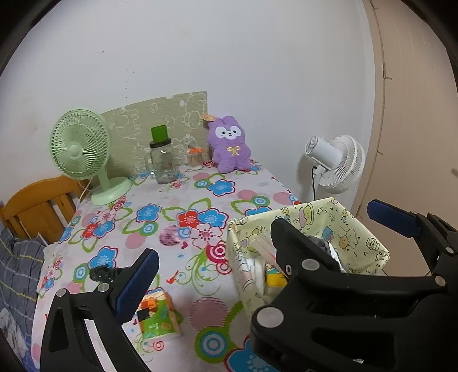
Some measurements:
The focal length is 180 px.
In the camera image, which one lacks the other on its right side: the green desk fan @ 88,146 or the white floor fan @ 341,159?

the white floor fan

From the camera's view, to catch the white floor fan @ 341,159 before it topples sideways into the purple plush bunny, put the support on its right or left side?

left

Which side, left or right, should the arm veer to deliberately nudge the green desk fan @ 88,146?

left

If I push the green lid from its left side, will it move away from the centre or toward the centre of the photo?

toward the centre

